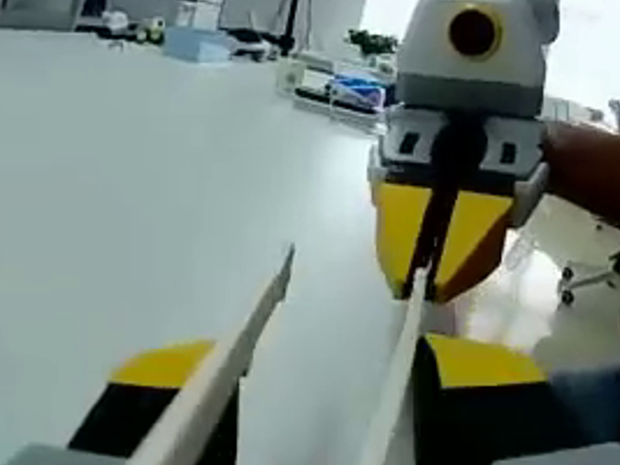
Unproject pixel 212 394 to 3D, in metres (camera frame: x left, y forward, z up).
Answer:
(0.018, 0.087, -0.031)

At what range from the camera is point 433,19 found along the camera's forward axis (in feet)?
0.699

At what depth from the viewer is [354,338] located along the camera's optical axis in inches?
10.25

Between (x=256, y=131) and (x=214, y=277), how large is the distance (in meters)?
0.410

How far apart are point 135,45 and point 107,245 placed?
1.382 metres

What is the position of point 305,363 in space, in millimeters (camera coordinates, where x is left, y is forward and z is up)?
(2, 231, -64)

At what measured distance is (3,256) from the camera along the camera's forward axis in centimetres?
23.4

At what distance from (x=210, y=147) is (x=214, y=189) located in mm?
129

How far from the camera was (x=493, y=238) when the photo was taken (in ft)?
0.536

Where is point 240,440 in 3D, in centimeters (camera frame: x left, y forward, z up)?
(2.6, 17.7, -8.1)

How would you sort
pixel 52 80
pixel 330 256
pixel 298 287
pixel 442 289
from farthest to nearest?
pixel 52 80
pixel 330 256
pixel 298 287
pixel 442 289

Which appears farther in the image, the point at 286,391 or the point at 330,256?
the point at 330,256

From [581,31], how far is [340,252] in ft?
19.487

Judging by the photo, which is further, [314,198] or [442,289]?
[314,198]

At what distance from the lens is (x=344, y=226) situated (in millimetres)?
409

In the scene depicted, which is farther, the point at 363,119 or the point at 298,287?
the point at 363,119

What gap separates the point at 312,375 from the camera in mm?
225

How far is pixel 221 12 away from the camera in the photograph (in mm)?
5034

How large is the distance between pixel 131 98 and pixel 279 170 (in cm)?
30.3

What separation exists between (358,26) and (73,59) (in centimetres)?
506.0

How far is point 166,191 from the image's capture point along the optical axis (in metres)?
0.385

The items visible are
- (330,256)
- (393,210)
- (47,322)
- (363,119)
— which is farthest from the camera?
(363,119)

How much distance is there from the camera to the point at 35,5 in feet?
6.459
